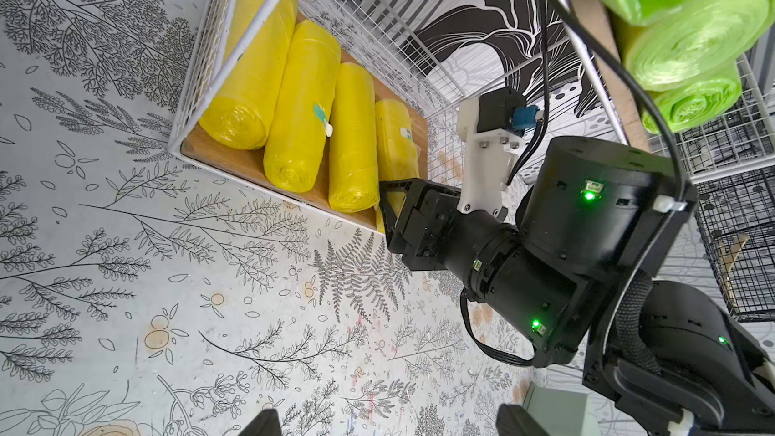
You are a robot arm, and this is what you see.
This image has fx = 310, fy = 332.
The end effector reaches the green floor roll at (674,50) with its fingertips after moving 129 mm to the right, 99 mm up and 97 mm forward.
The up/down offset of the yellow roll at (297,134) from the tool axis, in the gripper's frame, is 52 mm up.
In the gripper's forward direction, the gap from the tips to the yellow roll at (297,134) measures 186 mm.
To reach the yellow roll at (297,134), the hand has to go left.
